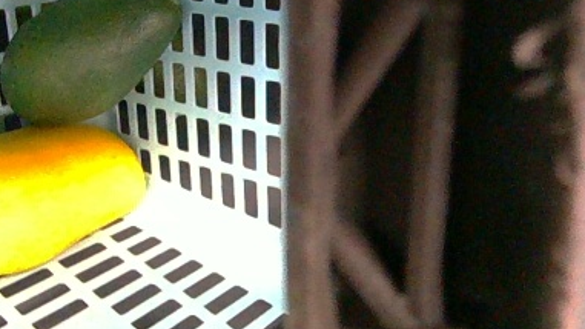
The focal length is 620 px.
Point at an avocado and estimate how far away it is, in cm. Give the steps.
Position in the image: (89, 49)
Opposite edges: (50, 3), (131, 90)
Span in the image = sqrt((131 - 50)^2 + (90 - 3)^2) = 119 px
True span: about 5.3 cm
Depth = focal length * true span / span in the image = 620 * 5.3 / 119 = 27.6 cm
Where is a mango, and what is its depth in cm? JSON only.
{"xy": [20, 197], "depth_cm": 26.3}
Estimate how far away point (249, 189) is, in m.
0.291
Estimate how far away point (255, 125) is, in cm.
27.9
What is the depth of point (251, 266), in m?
0.289
